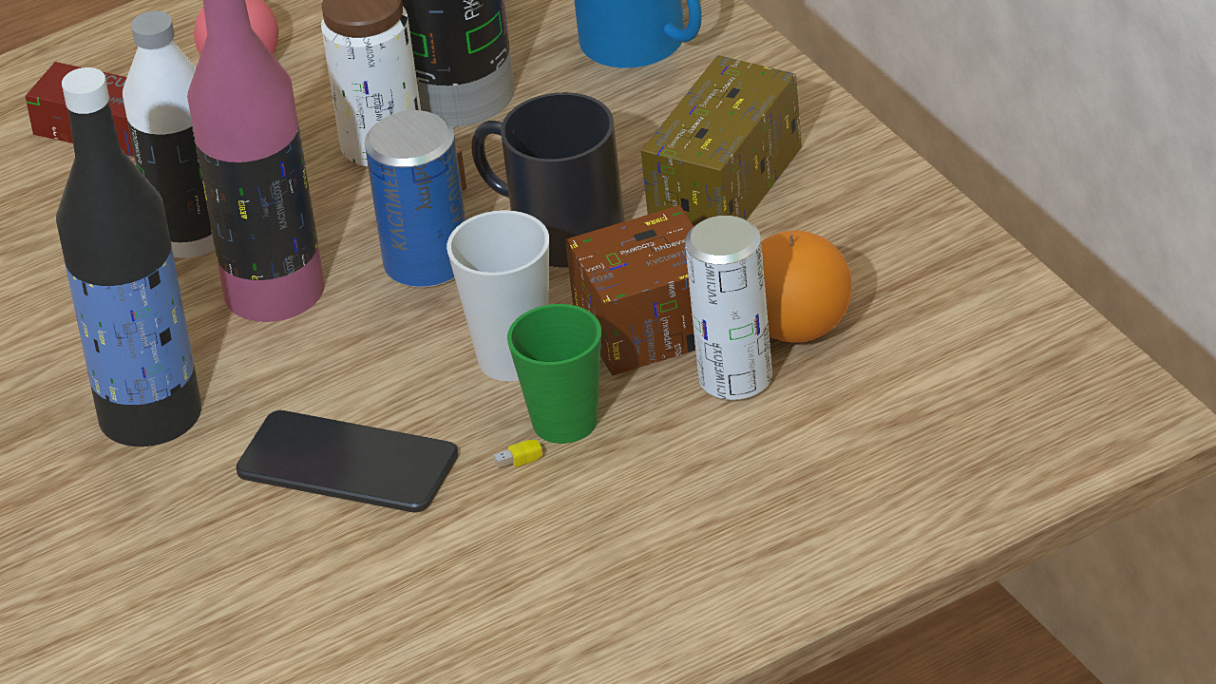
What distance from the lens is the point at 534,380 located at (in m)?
3.260

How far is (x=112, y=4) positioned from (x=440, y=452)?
1.779 meters

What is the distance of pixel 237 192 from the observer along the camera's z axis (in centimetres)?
335.9

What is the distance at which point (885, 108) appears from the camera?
3970 mm

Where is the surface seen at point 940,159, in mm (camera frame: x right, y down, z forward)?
(280, -154, 3916)

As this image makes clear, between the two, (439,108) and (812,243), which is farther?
(439,108)

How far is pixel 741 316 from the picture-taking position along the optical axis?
3.268 m

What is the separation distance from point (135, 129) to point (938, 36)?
74.0cm

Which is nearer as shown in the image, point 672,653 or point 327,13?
point 672,653

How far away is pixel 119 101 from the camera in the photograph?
359.7 cm

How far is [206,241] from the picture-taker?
3499mm

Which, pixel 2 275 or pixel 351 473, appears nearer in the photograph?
pixel 351 473

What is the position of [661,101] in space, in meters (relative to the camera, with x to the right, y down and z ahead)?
(0.042, -0.187, 3.602)

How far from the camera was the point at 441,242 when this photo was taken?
11.231ft

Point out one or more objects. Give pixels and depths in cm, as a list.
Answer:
- box [724, 142]: 343.7 cm

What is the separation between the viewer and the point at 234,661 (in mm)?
3159

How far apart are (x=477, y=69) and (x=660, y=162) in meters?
0.208

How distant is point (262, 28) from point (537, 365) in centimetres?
52.2
